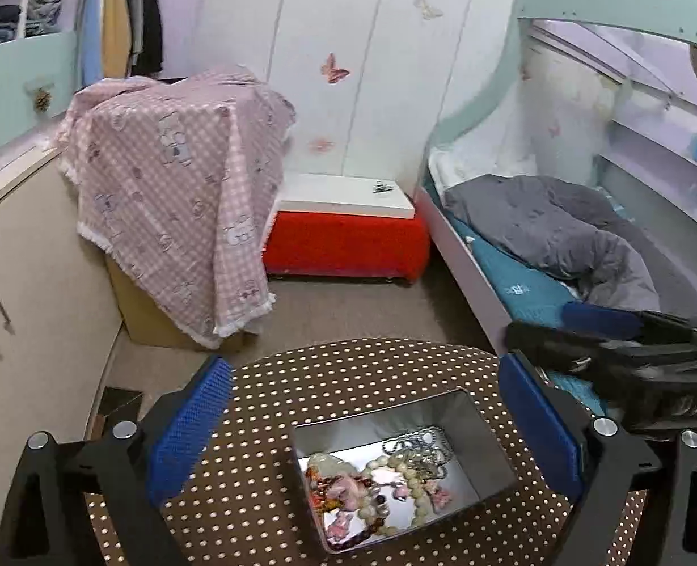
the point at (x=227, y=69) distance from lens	1.125 meters
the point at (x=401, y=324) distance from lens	1.407 meters
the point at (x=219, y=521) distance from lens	0.203 meters
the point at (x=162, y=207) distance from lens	0.780 meters
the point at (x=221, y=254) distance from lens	0.808 meters
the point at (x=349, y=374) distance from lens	0.338 meters
